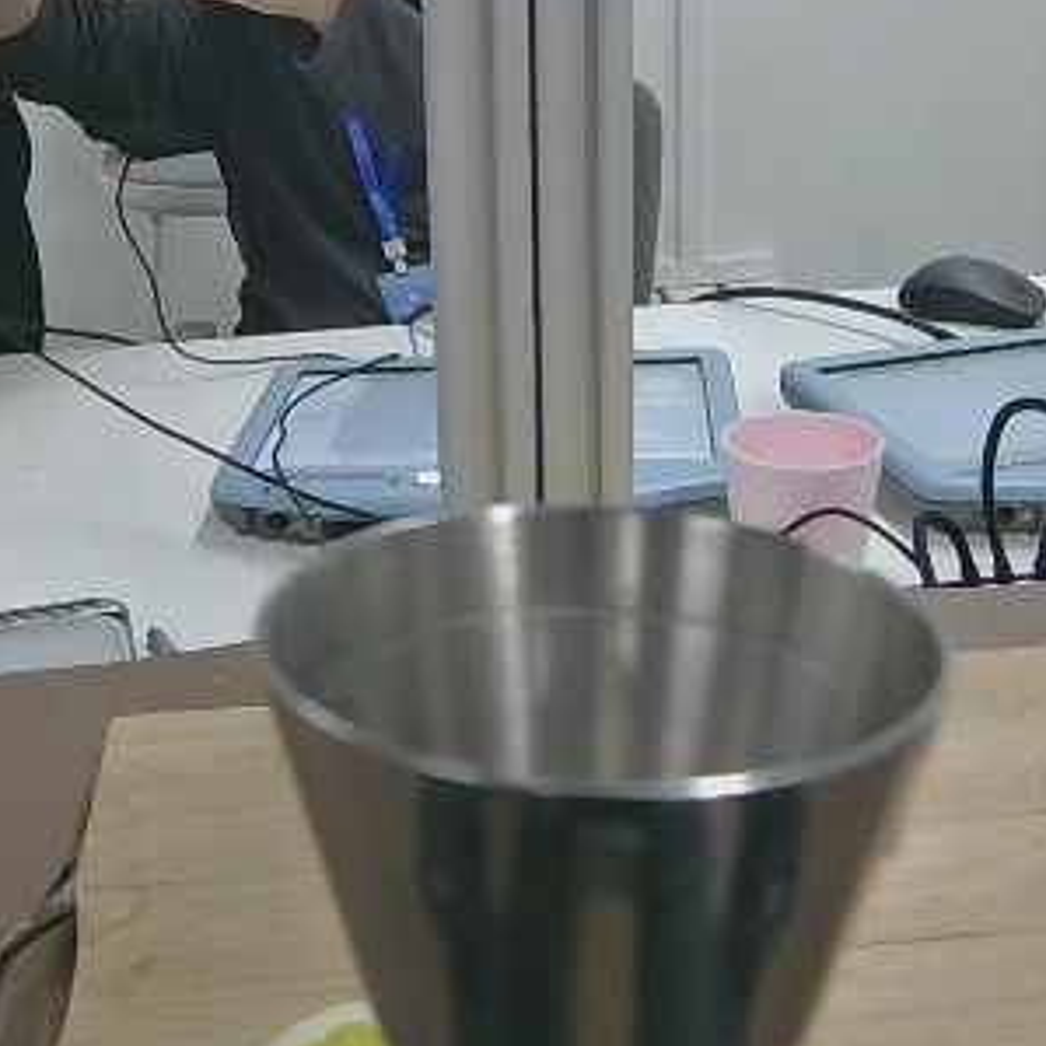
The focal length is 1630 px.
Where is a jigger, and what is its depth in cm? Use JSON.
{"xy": [603, 743], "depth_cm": 17.2}
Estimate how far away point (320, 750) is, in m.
0.141
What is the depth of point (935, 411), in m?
0.944
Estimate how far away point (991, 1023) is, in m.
0.355
